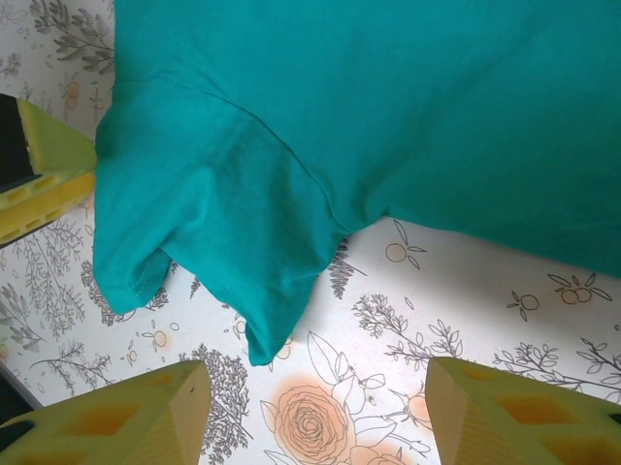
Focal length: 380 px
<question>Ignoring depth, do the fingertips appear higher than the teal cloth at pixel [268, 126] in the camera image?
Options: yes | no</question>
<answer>no</answer>
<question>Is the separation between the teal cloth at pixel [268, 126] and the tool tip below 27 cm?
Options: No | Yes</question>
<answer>Yes</answer>
